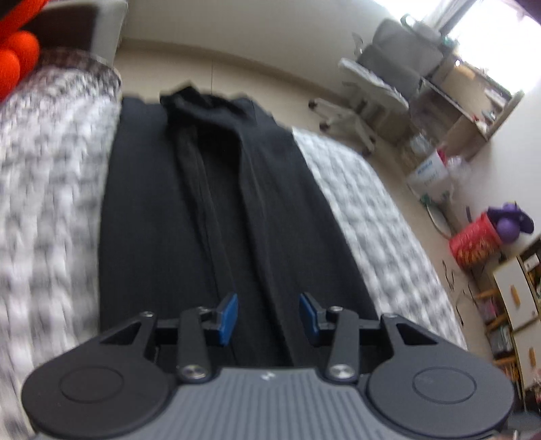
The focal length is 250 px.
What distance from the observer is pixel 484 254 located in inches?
47.13

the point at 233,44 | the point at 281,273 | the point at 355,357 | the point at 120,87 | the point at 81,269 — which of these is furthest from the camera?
the point at 233,44

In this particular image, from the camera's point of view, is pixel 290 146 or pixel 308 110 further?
pixel 308 110

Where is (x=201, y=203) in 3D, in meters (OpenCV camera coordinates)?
(-0.055, -0.029, 0.208)

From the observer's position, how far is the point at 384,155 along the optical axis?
5.969 feet

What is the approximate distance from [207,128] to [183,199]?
101mm

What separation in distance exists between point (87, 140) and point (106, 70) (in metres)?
0.34

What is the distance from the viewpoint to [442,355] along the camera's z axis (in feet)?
0.19

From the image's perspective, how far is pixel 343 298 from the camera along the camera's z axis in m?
0.22

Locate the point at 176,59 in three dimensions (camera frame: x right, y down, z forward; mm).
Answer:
(-673, -1328, 1442)

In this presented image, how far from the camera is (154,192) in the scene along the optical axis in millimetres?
196

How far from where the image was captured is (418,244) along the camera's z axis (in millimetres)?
357

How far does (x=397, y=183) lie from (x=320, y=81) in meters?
1.18

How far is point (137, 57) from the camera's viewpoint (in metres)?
1.28

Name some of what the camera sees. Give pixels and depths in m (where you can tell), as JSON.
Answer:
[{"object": "black garment", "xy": [216, 209], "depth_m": 0.211}, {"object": "quilted bed", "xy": [51, 189]}]

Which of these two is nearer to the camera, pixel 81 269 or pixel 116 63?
pixel 81 269

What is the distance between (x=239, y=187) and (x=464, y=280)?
1741 millimetres

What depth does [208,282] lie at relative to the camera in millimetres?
177
